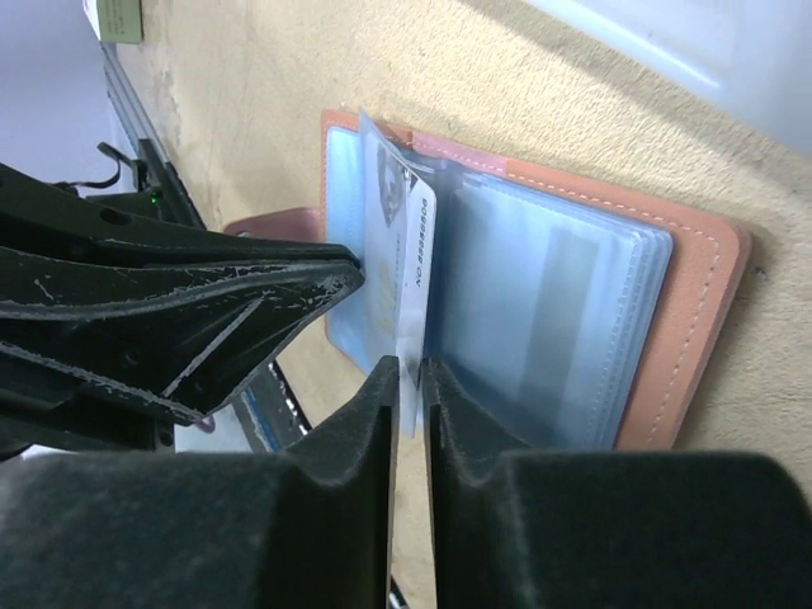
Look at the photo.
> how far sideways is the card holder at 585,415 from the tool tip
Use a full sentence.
The left/right gap between the gripper fingers and the card holder at 585,415 measures 4.0 cm right.
